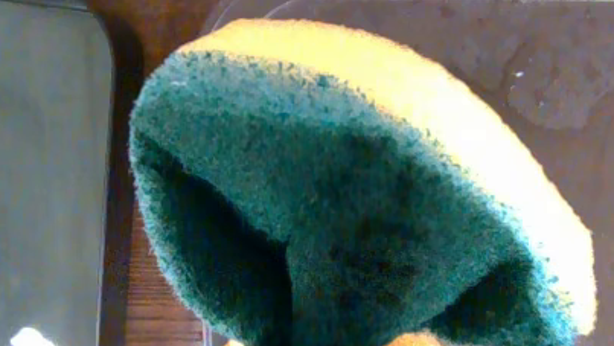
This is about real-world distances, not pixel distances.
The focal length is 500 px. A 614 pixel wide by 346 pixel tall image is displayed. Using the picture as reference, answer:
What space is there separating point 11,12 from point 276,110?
0.191m

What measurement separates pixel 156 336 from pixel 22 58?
13.9 centimetres

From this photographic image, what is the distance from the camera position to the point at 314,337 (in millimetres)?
76

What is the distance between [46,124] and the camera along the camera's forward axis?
0.215m

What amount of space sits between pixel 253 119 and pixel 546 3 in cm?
16.5

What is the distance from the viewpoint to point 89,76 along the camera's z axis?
0.208 m

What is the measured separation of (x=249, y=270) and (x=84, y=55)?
0.534 ft

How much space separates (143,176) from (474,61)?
155 millimetres

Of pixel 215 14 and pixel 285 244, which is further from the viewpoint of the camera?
pixel 215 14

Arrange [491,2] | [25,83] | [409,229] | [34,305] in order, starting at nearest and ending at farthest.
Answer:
[409,229] < [491,2] < [25,83] < [34,305]

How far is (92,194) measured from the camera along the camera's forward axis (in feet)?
0.727

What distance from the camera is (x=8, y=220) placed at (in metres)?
0.228

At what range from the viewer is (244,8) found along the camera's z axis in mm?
193

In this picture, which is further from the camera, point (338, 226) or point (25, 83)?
point (25, 83)

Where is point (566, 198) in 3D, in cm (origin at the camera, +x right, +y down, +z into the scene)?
(10.7, 1.1, 20.3)

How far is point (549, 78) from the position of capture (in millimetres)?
192

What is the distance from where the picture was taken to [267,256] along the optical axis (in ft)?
0.270

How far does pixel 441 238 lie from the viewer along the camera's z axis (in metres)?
0.067

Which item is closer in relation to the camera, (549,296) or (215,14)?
(549,296)

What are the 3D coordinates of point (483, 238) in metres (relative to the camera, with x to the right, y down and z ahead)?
(0.024, 0.009, 0.066)

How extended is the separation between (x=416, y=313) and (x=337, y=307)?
0.011 m

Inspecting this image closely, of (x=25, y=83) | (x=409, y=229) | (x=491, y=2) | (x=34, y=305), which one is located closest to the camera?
(x=409, y=229)

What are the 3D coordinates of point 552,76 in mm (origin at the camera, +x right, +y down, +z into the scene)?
(97, -38, 192)
